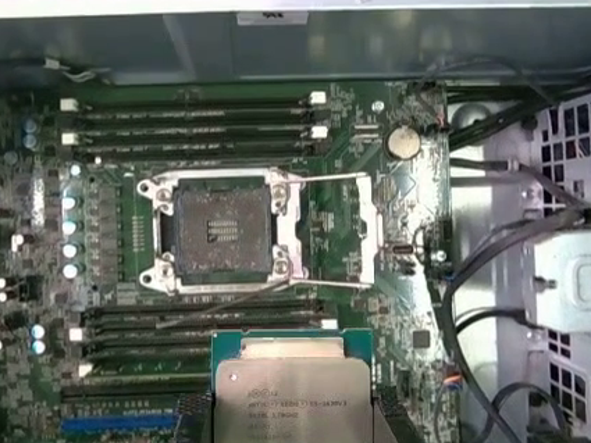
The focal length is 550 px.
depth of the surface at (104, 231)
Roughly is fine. roughly 33 centimetres
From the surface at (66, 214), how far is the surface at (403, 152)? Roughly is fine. roughly 21 centimetres
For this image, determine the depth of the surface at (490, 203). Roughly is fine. roughly 37 centimetres
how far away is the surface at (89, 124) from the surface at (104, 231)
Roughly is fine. roughly 7 centimetres
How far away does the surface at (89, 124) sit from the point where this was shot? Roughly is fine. roughly 32 centimetres
